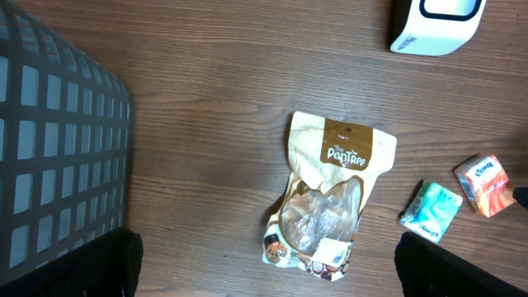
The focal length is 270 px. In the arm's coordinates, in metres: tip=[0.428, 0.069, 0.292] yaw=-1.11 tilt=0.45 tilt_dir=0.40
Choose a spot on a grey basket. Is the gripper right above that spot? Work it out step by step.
Grey basket: at (67, 112)
Going straight down, the gripper lands at: (258, 170)
Gap right in the picture ~ -0.163 m
Gap up in the picture ~ 0.062 m
Picture right, in the arm's axes = (cos(yaw), sin(yaw)) = (cos(-1.11), sin(-1.11)) = (0.445, -0.896)
Picture up, in the arm's axes = (-sin(yaw), cos(yaw)) = (0.896, 0.445)
Move = gap right * picture right + gap up * picture up = -0.163 * (0.445, -0.896) + 0.062 * (0.896, 0.445) = (-0.017, 0.174) m
Target = tip + move = (0.428, 0.069) + (-0.017, 0.174) = (0.411, 0.243) m
Length of the move = sqrt((-0.017)**2 + 0.174**2) = 0.175 m
Lined up (within 0.02 m)? 0.175 >= 0.02, so no
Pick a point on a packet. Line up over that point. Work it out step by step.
Packet: at (340, 152)
Going straight down, the gripper lands at: (258, 170)
Gap right in the picture ~ 0.107 m
Gap up in the picture ~ 0.028 m
Picture right, in the arm's axes = (cos(yaw), sin(yaw)) = (cos(-1.11), sin(-1.11)) = (0.445, -0.896)
Picture up, in the arm's axes = (-sin(yaw), cos(yaw)) = (0.896, 0.445)
Move = gap right * picture right + gap up * picture up = 0.107 * (0.445, -0.896) + 0.028 * (0.896, 0.445) = (0.073, -0.083) m
Target = tip + move = (0.428, 0.069) + (0.073, -0.083) = (0.501, -0.014) m
Length of the move = sqrt(0.073**2 + (-0.083)**2) = 0.111 m
Lined up already (within 0.02 m)? 0.111 >= 0.02, so no
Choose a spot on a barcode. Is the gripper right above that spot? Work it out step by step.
Barcode: at (338, 258)
Going straight down, the gripper lands at: (258, 170)
Gap right in the picture ~ 0.113 m
Gap up in the picture ~ -0.120 m
Picture right, in the arm's axes = (cos(yaw), sin(yaw)) = (cos(-1.11), sin(-1.11)) = (0.445, -0.896)
Picture up, in the arm's axes = (-sin(yaw), cos(yaw)) = (0.896, 0.445)
Move = gap right * picture right + gap up * picture up = 0.113 * (0.445, -0.896) + (-0.120) * (0.896, 0.445) = (-0.057, -0.155) m
Target = tip + move = (0.428, 0.069) + (-0.057, -0.155) = (0.371, -0.086) m
Length of the move = sqrt((-0.057)**2 + (-0.155)**2) = 0.165 m
Lined up (within 0.02 m)? 0.165 >= 0.02, so no
